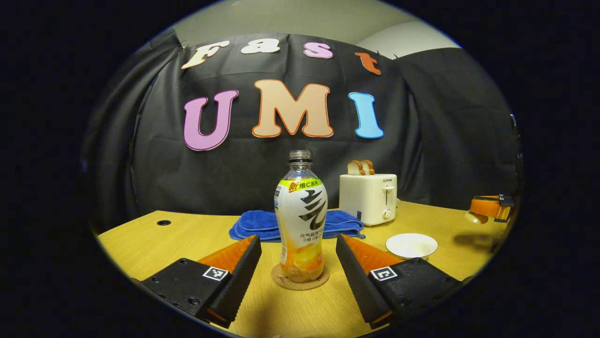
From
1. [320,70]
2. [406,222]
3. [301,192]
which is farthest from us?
[320,70]

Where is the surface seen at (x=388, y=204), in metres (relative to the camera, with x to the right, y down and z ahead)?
(0.245, 0.107, 0.365)

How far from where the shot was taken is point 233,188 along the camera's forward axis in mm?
576

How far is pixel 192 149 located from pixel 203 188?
20.8 centimetres

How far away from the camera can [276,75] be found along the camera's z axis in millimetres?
633

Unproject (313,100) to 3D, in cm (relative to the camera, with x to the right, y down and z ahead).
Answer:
(5.8, -38.8, 65.1)

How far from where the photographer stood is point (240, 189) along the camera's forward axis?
0.58m

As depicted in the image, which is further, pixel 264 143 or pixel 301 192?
pixel 264 143

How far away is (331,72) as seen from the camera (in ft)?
2.30

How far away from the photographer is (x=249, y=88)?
60.1cm

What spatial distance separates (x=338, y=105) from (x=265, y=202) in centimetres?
63.2

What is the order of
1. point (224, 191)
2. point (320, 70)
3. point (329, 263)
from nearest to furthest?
point (329, 263), point (224, 191), point (320, 70)

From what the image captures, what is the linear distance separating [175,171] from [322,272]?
725 millimetres

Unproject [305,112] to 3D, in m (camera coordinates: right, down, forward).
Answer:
(0.019, -0.308, 0.640)

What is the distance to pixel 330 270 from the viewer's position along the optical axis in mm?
181

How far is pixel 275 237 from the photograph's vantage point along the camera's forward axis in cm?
30.9

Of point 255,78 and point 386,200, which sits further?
point 255,78

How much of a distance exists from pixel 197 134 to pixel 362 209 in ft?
2.40

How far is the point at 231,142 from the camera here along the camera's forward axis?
1.894 feet

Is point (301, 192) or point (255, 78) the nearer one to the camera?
point (301, 192)

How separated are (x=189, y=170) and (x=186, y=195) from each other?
0.423ft

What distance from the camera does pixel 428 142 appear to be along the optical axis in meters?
0.65

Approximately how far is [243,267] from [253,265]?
1.00 inches
